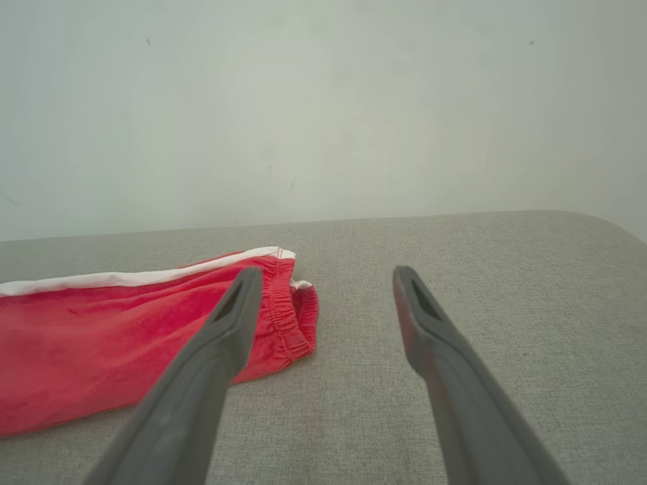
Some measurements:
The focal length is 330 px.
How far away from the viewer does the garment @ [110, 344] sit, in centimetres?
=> 21.6 centimetres.
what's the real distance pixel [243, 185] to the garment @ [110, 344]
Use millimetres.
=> 413 millimetres.
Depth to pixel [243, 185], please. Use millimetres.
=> 593 millimetres.
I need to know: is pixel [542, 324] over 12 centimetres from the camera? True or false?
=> True.
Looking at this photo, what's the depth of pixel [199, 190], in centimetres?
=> 60.4 centimetres.
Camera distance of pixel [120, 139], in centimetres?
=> 56.9 centimetres.
